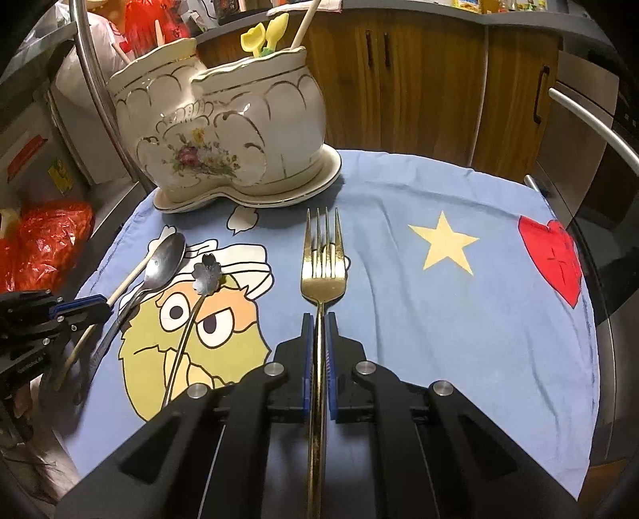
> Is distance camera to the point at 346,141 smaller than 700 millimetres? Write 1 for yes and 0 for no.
0
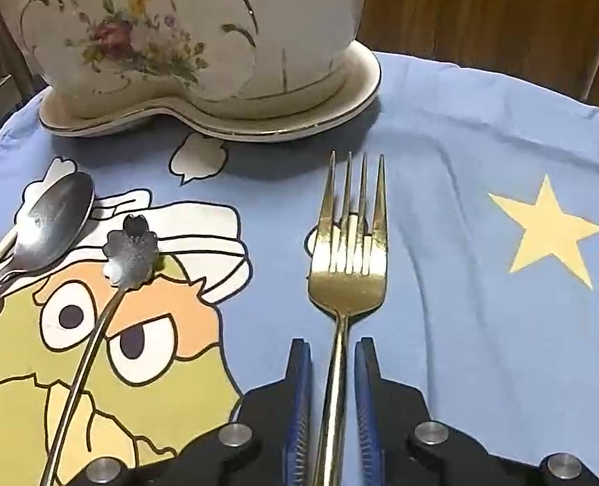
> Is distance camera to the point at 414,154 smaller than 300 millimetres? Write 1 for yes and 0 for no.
1
